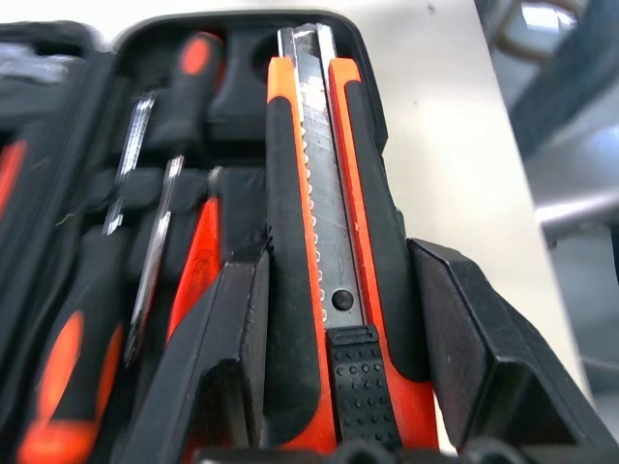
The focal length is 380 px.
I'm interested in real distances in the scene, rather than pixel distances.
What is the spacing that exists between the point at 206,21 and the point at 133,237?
0.423 ft

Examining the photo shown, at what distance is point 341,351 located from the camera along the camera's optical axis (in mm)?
78

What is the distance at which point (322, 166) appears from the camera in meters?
0.10

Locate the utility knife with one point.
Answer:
(325, 242)

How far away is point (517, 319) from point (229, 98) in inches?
6.59

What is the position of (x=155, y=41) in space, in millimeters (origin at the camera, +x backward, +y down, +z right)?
(-215, -110, -88)

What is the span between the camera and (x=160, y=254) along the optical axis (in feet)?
0.51

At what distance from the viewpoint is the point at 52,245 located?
0.497ft

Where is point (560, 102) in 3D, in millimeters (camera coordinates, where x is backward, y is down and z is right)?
(-837, -292, 560)

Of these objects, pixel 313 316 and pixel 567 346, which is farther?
pixel 567 346

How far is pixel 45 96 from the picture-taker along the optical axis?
7.66 inches

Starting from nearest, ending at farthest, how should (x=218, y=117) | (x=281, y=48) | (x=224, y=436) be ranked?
(x=224, y=436) < (x=281, y=48) < (x=218, y=117)

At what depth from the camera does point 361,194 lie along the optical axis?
98 mm

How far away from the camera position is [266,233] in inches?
5.63

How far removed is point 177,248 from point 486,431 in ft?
0.42

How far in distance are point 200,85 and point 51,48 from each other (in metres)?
0.10

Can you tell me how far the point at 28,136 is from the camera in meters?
0.18

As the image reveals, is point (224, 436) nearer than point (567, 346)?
Yes

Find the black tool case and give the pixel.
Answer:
(242, 38)
